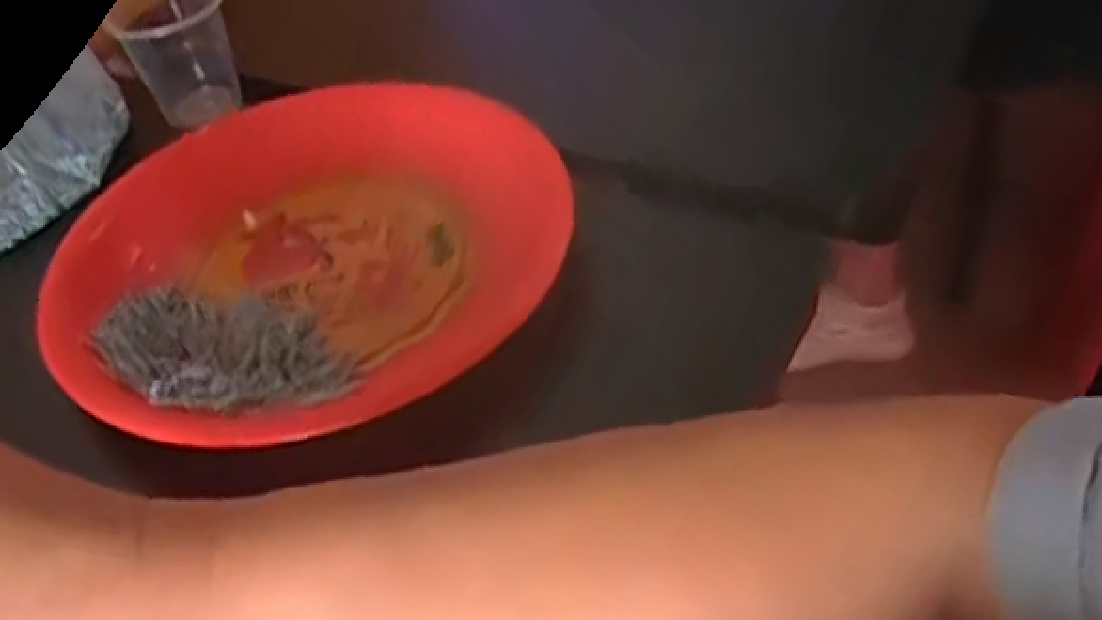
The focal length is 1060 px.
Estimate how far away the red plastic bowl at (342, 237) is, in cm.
47.4
